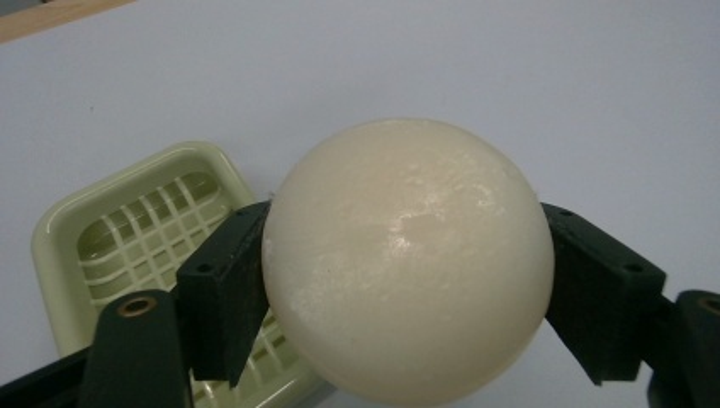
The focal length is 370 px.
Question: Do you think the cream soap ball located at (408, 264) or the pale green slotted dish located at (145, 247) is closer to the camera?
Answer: the cream soap ball

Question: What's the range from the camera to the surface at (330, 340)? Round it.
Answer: 7 centimeters

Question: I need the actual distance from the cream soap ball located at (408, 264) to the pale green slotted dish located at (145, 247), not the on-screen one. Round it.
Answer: 14 centimeters

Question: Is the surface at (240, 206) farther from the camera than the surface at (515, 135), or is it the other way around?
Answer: the surface at (515, 135)

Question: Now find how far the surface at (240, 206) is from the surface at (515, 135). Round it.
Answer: 16 centimeters

